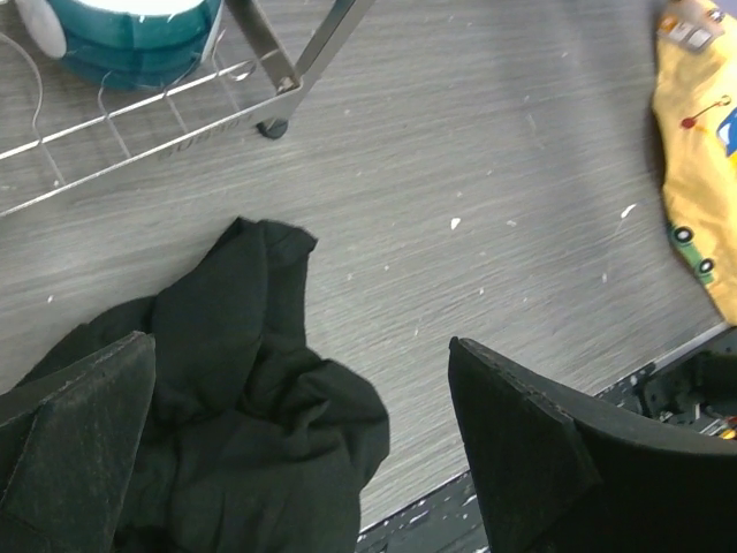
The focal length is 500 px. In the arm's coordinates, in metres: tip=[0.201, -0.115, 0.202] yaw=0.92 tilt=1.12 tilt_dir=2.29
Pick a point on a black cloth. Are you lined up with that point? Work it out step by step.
Black cloth: at (266, 442)
Where the gripper would land if it went straight down: (208, 359)
Error right in the picture ≈ 0.023 m
Error up in the picture ≈ -0.042 m
Picture right, in the arm's axes = (cos(yaw), sin(yaw)) = (cos(0.92), sin(0.92)) = (0.606, 0.796)
Picture up, in the arm's axes = (-sin(yaw), cos(yaw)) = (-0.796, 0.606)
Move = error right × picture right + error up × picture up = 0.023 × (0.606, 0.796) + (-0.042) × (-0.796, 0.606) = (0.047, -0.007) m
New position = tip + move = (0.201, -0.115) + (0.047, -0.007) = (0.248, -0.122) m
Length of the move = √(0.047² + (-0.007)²) = 0.048 m
Lined up (within 0.02 m)? 0.048 ≥ 0.02, so no
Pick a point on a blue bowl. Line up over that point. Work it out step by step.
Blue bowl: at (130, 43)
Where the gripper would land if it went straight down: (208, 359)
Error right in the picture ≈ -0.055 m
Error up in the picture ≈ 0.153 m
Picture right, in the arm's axes = (cos(yaw), sin(yaw)) = (cos(0.92), sin(0.92)) = (0.606, 0.796)
Picture up, in the arm's axes = (-sin(yaw), cos(yaw)) = (-0.796, 0.606)
Move = error right × picture right + error up × picture up = -0.055 × (0.606, 0.796) + 0.153 × (-0.796, 0.606) = (-0.155, 0.049) m
New position = tip + move = (0.201, -0.115) + (-0.155, 0.049) = (0.046, -0.066) m
Length of the move = √((-0.155)² + 0.049²) = 0.163 m
Lined up already (within 0.02 m)? 0.163 ≥ 0.02, so no
